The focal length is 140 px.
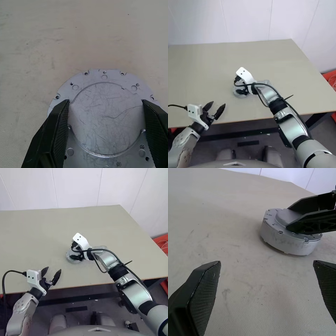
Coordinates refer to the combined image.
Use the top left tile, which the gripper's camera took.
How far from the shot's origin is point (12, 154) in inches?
4.71

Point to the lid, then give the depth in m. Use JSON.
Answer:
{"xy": [107, 119], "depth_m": 0.096}

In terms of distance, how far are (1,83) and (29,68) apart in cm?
3.4

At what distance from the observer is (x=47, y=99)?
14.4 cm

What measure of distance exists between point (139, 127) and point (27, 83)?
4.78 inches

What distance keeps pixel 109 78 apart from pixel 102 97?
0.062 feet

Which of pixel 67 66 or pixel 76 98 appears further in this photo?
pixel 67 66

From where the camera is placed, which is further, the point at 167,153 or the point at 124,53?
the point at 124,53

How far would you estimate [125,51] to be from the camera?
0.17m

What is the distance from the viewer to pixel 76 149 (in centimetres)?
9.1

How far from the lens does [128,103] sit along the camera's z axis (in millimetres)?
101

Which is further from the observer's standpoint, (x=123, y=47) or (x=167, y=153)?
(x=123, y=47)

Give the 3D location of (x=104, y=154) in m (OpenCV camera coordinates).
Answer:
(0.013, 0.045, 0.087)

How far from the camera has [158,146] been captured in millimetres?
73

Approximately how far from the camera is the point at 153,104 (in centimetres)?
9.4

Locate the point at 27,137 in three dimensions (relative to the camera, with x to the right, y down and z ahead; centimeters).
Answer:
(-5.2, 4.8, 12.7)

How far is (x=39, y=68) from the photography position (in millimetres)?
163

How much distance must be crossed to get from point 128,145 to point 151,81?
8.9cm
